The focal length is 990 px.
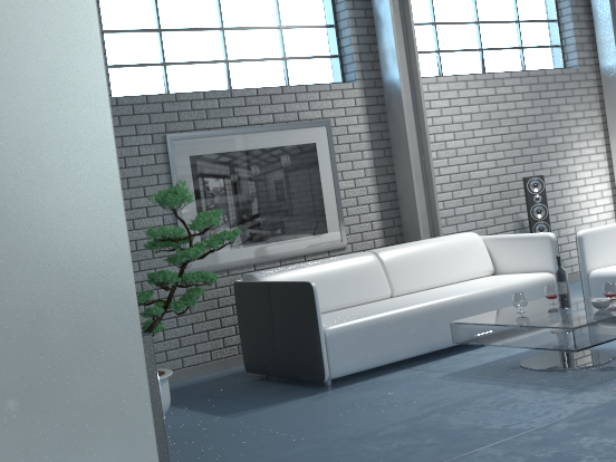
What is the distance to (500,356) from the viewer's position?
6359 millimetres

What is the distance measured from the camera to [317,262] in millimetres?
6805

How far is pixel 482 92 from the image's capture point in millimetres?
8869

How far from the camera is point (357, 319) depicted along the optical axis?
20.1 ft

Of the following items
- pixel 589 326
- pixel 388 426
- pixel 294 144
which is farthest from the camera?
pixel 294 144

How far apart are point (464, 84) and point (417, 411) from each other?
4.26 meters

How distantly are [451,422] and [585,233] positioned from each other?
8.70ft

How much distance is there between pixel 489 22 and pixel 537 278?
3.10 metres

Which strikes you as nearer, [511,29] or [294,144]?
[294,144]

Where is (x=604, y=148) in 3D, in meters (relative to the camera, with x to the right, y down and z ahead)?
(2.88, -0.80, 9.85)

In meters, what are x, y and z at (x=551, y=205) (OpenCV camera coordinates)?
(2.25, -0.24, 9.35)

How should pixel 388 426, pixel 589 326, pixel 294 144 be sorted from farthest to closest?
pixel 294 144 > pixel 589 326 > pixel 388 426

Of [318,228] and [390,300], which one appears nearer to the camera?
[390,300]

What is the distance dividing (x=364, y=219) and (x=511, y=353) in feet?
6.47

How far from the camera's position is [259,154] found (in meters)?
7.37

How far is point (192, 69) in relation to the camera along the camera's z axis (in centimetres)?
730

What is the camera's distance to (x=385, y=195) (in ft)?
26.7

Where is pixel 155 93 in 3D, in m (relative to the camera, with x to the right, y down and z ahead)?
(-1.11, -1.00, 7.10)

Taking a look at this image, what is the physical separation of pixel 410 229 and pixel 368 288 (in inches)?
48.9

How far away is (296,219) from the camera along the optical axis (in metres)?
7.55

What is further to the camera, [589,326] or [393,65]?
[393,65]

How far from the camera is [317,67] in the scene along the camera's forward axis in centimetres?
802

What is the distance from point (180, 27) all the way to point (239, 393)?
278cm
